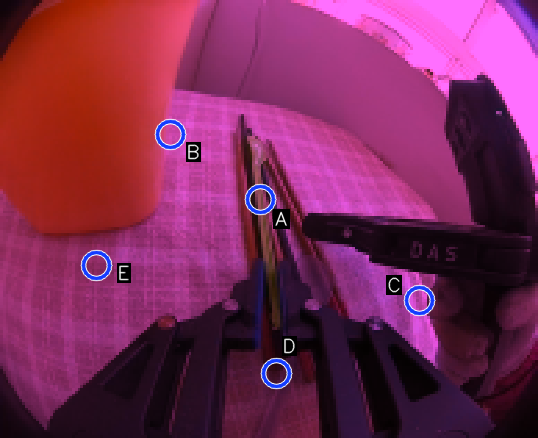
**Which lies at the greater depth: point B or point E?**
Point B.

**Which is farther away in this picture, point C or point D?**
Point C.

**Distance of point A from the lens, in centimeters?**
~16.6 cm.

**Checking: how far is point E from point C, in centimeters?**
~32.5 cm.

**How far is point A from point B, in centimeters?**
~13.5 cm.

